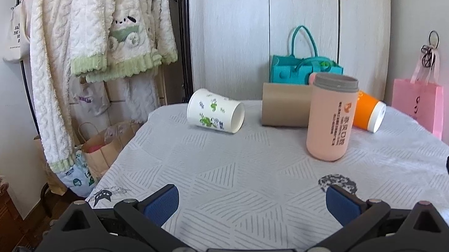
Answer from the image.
**Question:** If the image centre were the origin and the x-axis pointed left, would the pink paper bag seen at (x=419, y=98)'s x value be positive or negative?
**Answer:** negative

**Question:** To hide the part of the pink paper bag seen at (x=419, y=98), which half of the photo should you cover, the right or left?
**Answer:** right

